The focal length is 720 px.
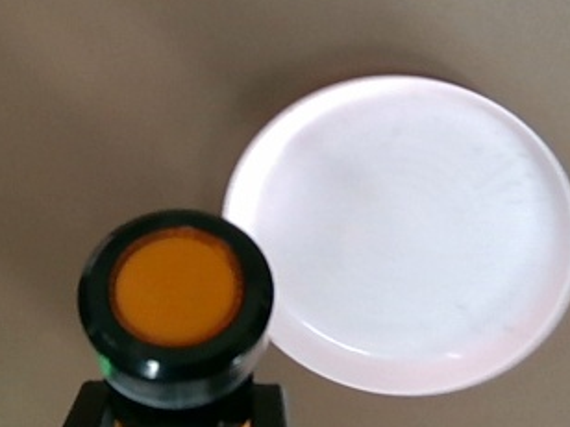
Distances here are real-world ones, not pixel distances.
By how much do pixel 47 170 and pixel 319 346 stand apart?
0.194 m

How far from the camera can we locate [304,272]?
0.418 meters

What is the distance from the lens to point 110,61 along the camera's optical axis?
392 millimetres

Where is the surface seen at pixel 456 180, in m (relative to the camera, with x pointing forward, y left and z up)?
(0.386, -0.090, 0.018)

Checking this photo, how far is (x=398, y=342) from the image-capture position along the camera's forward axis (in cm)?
42.6

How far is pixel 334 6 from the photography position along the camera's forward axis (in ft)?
1.191

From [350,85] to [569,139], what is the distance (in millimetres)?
115

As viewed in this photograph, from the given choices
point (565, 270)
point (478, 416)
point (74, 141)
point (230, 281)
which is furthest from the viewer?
point (478, 416)

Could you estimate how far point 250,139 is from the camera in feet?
1.302

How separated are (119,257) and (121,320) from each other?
1.3 cm

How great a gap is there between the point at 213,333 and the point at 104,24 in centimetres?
30.2

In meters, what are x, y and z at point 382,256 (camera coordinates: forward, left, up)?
(0.408, -0.054, -0.023)

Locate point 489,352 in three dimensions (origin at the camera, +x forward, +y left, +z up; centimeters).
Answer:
(41.2, -11.3, -7.7)

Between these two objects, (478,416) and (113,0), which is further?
(478,416)

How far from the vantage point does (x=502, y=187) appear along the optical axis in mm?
383

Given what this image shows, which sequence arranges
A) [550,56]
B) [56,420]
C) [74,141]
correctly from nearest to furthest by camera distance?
[550,56]
[74,141]
[56,420]

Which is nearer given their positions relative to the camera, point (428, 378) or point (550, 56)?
point (550, 56)

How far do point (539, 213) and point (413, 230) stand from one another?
65 mm

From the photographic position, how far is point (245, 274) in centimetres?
13.1

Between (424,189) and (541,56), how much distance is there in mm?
89

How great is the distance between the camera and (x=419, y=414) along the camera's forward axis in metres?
0.447

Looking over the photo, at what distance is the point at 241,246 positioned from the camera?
134mm

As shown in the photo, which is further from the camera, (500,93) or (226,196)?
(226,196)
